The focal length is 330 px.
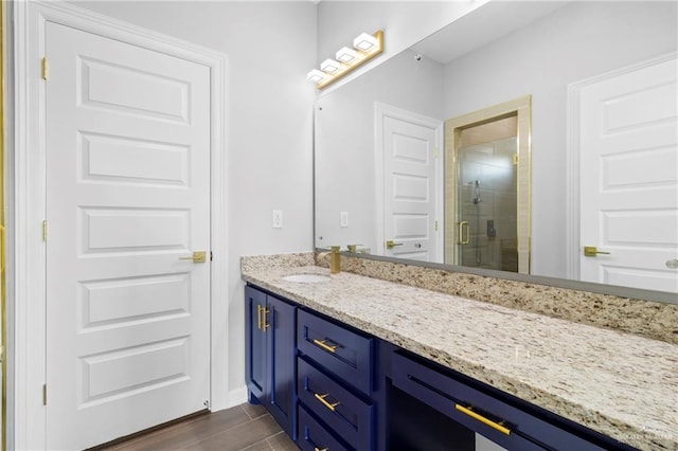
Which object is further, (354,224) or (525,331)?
(354,224)

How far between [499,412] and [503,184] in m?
0.87

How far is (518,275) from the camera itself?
127cm

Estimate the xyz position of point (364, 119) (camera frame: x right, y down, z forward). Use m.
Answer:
(0.16, -0.66, 2.04)

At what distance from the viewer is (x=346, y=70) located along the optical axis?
214 cm

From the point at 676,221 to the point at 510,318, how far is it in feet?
1.72

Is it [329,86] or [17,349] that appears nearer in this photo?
[17,349]

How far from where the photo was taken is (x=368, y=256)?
2.00 metres

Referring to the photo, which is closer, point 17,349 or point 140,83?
point 17,349

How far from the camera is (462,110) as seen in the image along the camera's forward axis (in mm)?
1451

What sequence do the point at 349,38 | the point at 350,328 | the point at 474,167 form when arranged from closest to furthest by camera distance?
1. the point at 350,328
2. the point at 474,167
3. the point at 349,38

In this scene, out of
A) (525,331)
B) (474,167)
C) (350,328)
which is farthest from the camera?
(474,167)

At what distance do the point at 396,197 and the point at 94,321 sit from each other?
65.4 inches

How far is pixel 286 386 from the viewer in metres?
1.59

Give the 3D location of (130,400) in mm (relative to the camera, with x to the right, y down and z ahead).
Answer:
(-1091, 919, 1719)

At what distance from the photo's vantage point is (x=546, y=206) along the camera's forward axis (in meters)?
1.19

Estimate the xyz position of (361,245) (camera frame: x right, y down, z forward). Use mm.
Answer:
(143, 123, 2062)

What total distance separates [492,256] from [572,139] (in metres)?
0.52

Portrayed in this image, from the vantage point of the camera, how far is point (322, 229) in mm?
2318

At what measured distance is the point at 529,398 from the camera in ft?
2.17

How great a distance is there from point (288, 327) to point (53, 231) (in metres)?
1.19

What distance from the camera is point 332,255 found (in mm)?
2070

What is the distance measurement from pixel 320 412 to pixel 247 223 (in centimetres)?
119
